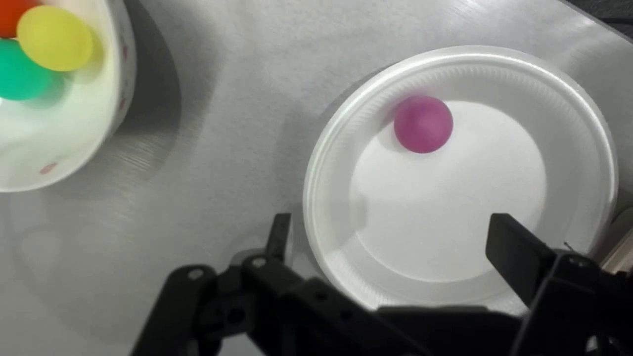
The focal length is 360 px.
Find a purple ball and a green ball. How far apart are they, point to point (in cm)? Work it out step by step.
Purple ball: at (423, 121), depth ≈ 24.8 cm
Green ball: at (25, 77), depth ≈ 23.9 cm
Offset in the image plane ≈ 26.5 cm
Depth offset = 24.8 - 23.9 = 0.9 cm
Total distance = √(offset in the image plane² + depth offset²) = √(26.5² + 0.9²) = 26.5 cm
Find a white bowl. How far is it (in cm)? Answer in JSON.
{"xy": [58, 125], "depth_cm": 26.7}
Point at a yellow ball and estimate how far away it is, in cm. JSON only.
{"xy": [53, 33], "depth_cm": 22.8}
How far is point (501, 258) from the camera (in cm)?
14.7
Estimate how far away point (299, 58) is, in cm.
26.5
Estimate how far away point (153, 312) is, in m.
0.094
